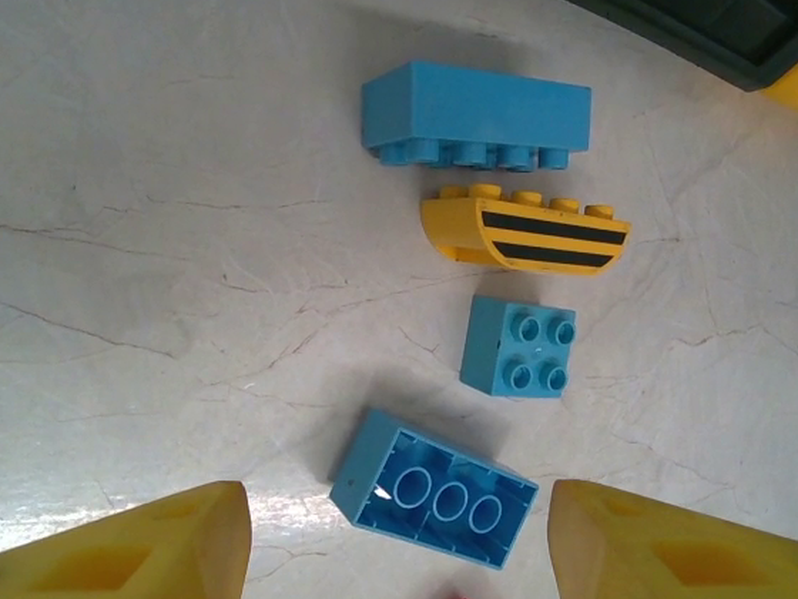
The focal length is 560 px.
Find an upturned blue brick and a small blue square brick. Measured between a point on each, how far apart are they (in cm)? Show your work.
Upturned blue brick: pixel (433, 488), depth ≈ 17.6 cm
Small blue square brick: pixel (519, 348), depth ≈ 18.6 cm
Difference across the image ≈ 5.2 cm
Depth difference = 18.6 − 17.6 = 1.0 cm
Distance = √(difference across the image² + depth difference²) = √(5.2² + 1.0²) = 5.3 cm
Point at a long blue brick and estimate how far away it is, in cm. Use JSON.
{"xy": [476, 116], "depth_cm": 15.3}
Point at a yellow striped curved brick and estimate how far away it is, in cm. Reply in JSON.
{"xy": [523, 228], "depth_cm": 16.5}
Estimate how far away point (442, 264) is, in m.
0.190
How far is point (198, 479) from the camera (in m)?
0.162
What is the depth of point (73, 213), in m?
0.139
